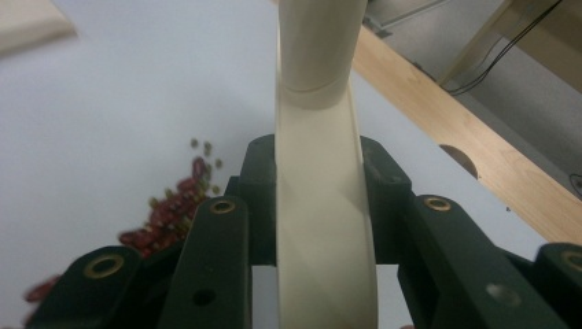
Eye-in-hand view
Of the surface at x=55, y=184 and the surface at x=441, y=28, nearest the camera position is the surface at x=55, y=184.
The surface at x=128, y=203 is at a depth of 0.176 m.
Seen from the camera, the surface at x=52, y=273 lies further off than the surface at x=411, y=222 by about 0.077 m.
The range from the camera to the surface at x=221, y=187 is 0.195 m.
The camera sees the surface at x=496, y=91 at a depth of 1.415 m.
